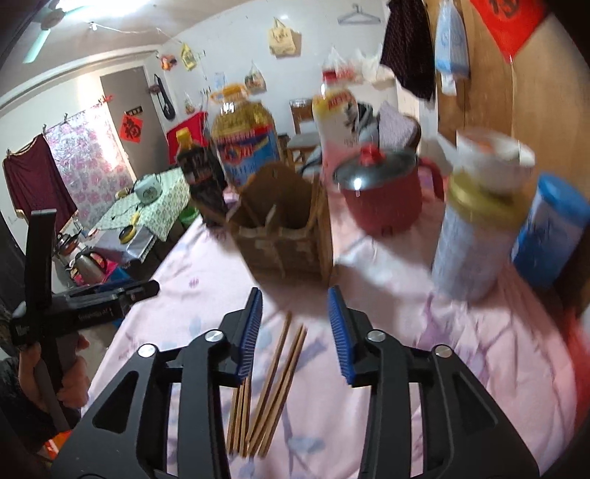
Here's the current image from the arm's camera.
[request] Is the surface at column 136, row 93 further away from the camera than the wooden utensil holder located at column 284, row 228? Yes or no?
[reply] Yes.
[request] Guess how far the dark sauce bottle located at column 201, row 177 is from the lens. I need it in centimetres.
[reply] About 49.7 cm.
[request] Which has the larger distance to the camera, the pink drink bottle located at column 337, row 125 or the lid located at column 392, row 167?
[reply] The pink drink bottle.
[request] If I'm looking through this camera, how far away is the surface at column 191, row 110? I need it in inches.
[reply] About 94.4 in.
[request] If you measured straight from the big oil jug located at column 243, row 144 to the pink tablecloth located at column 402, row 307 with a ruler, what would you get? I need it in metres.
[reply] About 0.475 m.
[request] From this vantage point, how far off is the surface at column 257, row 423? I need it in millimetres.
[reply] About 210 mm.
